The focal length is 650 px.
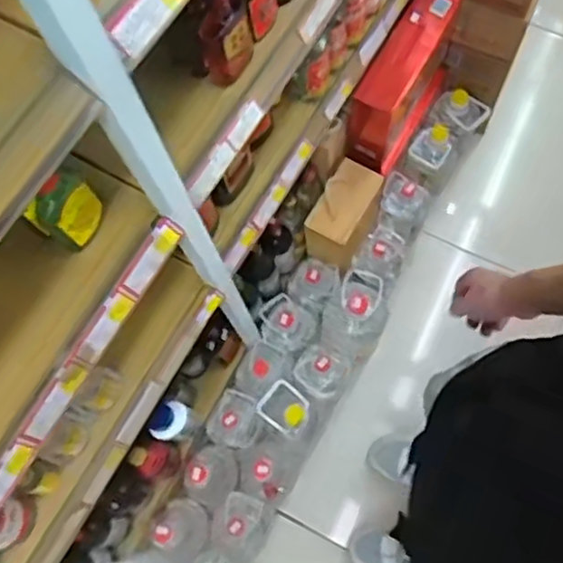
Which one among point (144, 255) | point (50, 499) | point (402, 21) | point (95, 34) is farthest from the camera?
point (402, 21)

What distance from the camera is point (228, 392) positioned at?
147.4cm

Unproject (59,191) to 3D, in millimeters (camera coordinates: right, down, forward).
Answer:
(-226, -94, 684)

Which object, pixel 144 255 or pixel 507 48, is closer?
pixel 144 255

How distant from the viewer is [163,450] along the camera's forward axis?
142.8cm

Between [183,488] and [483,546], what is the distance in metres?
1.11

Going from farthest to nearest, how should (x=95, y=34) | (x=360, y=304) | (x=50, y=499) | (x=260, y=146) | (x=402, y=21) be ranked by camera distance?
(x=360, y=304) > (x=402, y=21) > (x=260, y=146) > (x=50, y=499) > (x=95, y=34)

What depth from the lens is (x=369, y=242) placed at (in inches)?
59.84

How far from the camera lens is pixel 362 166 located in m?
1.44

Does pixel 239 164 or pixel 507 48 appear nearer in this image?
pixel 239 164

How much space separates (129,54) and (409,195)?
1.11 m

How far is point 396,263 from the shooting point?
61.63 inches

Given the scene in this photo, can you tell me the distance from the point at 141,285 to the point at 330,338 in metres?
0.83

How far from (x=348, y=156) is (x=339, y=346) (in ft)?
1.46

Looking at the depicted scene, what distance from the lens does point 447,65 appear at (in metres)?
1.54

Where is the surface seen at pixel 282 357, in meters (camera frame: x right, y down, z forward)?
(0.006, 0.166, 1.480)

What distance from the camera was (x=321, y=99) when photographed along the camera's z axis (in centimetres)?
114.1

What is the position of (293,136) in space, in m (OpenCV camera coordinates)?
(0.022, -0.257, 1.131)

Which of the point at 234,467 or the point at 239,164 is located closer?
the point at 239,164

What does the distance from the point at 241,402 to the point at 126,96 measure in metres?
1.01

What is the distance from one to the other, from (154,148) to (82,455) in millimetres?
547

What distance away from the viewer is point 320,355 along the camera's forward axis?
1.43 metres

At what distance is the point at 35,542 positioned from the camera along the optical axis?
980 mm
